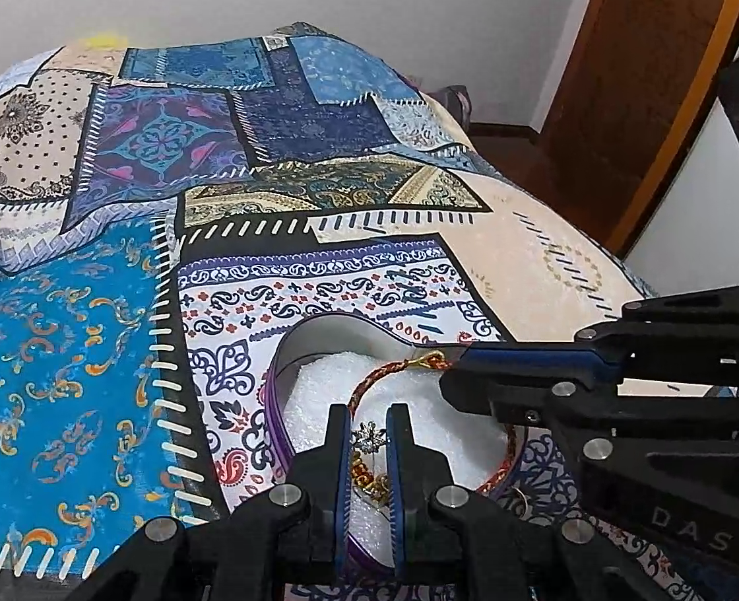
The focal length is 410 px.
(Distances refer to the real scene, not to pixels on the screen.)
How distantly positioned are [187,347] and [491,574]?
0.157 meters

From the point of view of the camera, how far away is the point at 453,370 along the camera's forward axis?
0.437ft

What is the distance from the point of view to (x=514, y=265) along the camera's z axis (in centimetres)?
27.6

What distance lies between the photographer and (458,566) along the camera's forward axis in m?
0.063

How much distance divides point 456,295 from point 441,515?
0.175 meters

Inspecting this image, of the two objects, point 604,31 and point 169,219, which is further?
point 604,31

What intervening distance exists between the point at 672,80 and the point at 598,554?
1868mm

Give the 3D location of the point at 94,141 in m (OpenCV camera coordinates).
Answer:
(-0.325, -0.191, 0.373)

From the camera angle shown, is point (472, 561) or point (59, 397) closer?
point (472, 561)

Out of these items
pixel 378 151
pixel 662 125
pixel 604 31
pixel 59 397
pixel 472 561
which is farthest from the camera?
pixel 604 31

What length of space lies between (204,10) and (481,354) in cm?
137.8

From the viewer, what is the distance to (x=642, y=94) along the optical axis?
128.6 cm

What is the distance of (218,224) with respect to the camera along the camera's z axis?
0.752 feet

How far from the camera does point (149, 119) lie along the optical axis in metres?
0.413

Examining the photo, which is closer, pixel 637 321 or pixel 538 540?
pixel 538 540

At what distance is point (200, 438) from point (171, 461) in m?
0.016

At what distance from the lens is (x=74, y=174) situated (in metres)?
0.343

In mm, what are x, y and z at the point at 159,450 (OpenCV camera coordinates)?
(-84, 59, 138)

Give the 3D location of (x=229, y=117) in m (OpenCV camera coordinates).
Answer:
(-0.178, -0.236, 0.462)

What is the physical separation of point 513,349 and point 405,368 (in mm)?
44

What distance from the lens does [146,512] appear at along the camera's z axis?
0.402 feet

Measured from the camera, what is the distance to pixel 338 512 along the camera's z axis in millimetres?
75

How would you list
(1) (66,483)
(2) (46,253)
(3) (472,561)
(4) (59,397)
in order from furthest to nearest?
(2) (46,253) → (4) (59,397) → (1) (66,483) → (3) (472,561)
